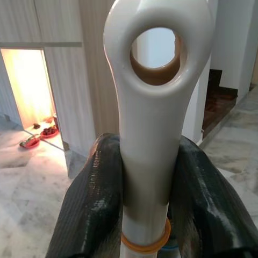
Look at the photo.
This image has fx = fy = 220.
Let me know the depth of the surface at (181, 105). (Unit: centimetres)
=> 6.8
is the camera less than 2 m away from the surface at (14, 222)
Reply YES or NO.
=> YES
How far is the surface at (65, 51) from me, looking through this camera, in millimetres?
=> 1134
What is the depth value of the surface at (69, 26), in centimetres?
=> 104.8
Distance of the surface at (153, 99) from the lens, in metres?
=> 0.063
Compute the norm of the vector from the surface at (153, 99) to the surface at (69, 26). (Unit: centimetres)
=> 113.6
